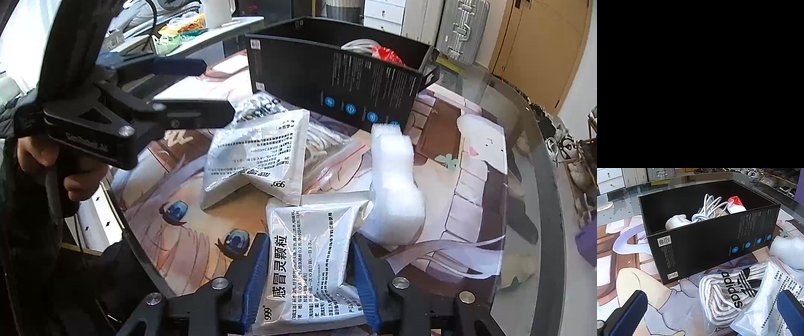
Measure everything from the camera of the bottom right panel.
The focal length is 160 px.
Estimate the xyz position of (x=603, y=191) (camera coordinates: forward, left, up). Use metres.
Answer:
(1.539, 1.230, 0.731)

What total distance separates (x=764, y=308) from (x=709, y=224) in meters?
0.098

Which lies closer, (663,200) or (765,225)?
(765,225)

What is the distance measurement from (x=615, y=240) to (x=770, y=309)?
270mm

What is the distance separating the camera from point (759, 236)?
206 millimetres

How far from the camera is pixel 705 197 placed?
0.224 metres

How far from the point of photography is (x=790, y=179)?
125.3cm

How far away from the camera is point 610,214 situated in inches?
14.64

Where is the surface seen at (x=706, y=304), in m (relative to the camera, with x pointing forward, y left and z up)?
(0.144, -0.005, -0.050)

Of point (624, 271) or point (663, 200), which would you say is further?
point (663, 200)

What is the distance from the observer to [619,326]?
6.8 centimetres

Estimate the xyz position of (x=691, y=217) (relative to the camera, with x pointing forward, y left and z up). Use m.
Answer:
(0.271, 0.017, 0.062)

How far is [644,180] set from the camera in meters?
1.677

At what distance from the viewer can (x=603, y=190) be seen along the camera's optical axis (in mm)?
1534

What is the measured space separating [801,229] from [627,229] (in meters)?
0.357

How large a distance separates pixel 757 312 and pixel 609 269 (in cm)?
20.7

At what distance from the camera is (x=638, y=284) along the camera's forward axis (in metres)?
0.186

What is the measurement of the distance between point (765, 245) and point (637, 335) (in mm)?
219

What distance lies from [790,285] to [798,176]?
1.603m

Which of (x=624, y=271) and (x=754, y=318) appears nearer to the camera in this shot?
(x=754, y=318)

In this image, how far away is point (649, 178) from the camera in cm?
168.0

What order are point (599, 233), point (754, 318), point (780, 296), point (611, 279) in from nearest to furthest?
point (780, 296) < point (754, 318) < point (611, 279) < point (599, 233)

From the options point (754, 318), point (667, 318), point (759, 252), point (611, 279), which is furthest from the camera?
point (759, 252)
